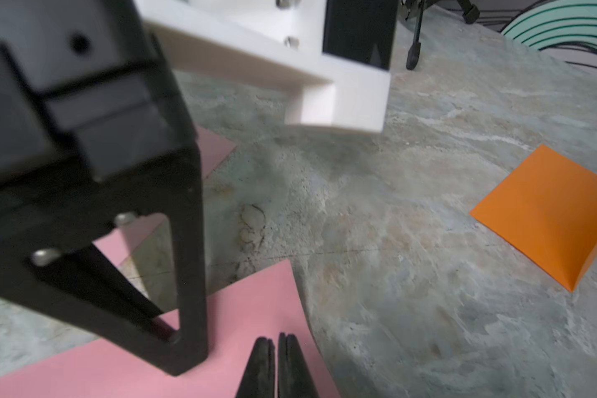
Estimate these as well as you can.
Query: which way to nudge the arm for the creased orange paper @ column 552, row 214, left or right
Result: right
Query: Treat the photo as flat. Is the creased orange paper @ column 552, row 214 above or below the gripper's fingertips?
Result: above
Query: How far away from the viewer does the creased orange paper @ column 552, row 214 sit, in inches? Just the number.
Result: 7.1
